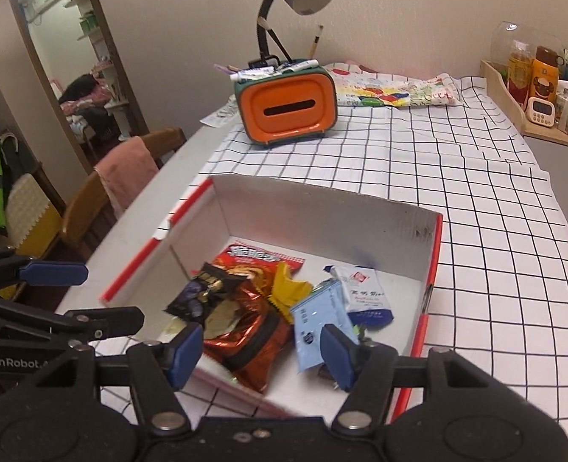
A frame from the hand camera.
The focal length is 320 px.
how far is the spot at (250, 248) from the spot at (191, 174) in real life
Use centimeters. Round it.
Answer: 30 cm
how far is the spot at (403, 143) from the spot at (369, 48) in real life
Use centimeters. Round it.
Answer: 46 cm
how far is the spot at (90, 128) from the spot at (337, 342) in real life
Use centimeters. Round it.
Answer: 366 cm
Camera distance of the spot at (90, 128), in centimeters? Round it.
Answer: 285 cm
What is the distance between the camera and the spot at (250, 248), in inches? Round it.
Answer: 15 in
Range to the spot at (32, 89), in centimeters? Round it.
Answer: 138 cm
